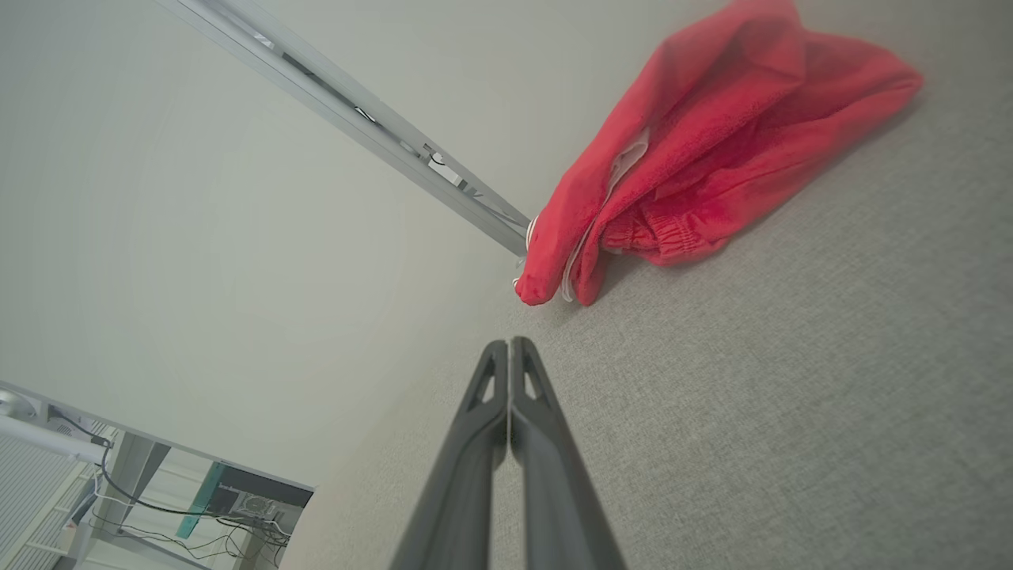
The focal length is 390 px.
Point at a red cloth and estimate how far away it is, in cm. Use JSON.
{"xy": [757, 93], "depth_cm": 17.5}
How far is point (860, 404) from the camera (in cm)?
12.6
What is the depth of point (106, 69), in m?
0.47
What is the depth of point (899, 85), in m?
0.16
